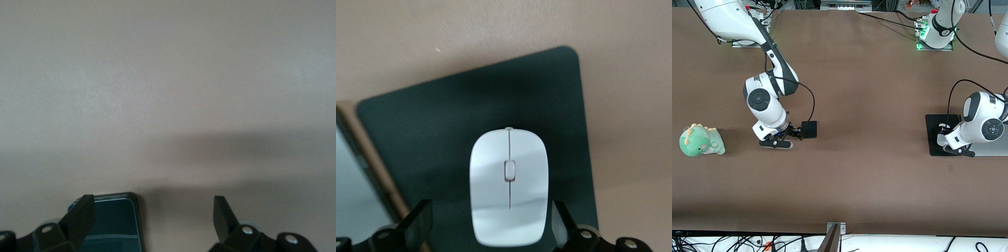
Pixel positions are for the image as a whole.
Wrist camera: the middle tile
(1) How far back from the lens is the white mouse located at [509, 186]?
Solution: Estimated at 150 mm.
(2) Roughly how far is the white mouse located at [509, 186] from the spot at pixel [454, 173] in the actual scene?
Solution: Estimated: 47 mm.
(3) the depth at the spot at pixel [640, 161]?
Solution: Approximately 167 mm.
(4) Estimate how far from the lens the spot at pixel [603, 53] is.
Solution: 137 mm.
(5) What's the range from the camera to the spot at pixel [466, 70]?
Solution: The camera is 137 mm from the spot at pixel [466, 70].
